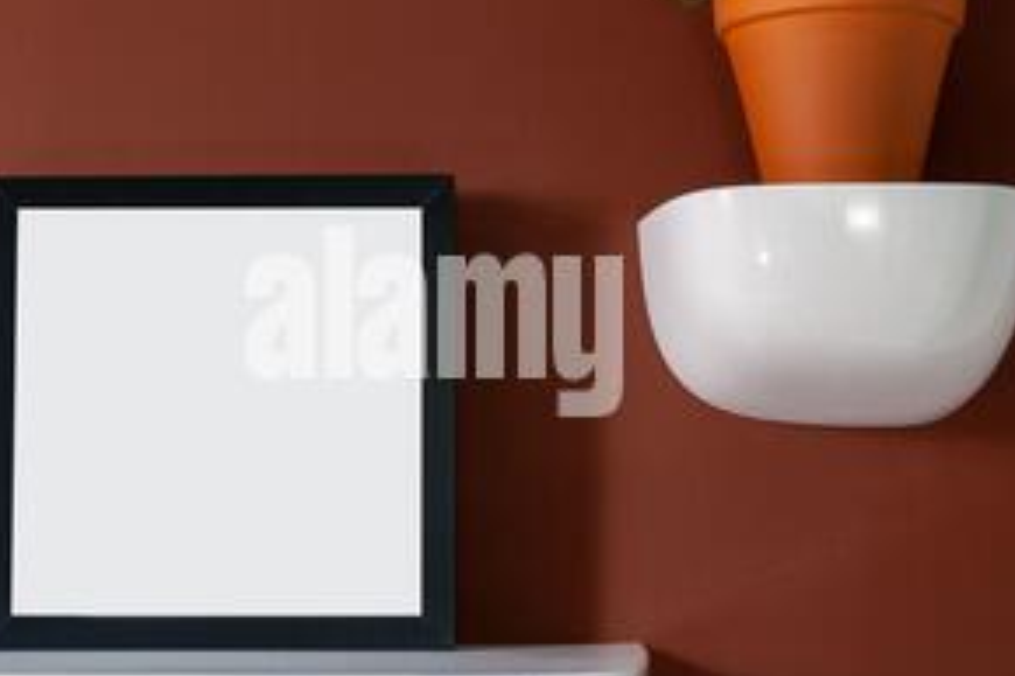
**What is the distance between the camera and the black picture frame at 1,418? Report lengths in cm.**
about 145.5 centimetres

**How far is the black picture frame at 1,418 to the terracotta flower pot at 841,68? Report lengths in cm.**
about 45.4 centimetres

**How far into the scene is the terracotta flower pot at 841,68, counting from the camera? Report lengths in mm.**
about 1383 millimetres

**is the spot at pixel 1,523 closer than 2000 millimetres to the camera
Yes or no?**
yes

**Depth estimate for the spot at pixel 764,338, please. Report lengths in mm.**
about 1377 millimetres

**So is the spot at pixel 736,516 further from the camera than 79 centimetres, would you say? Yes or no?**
yes

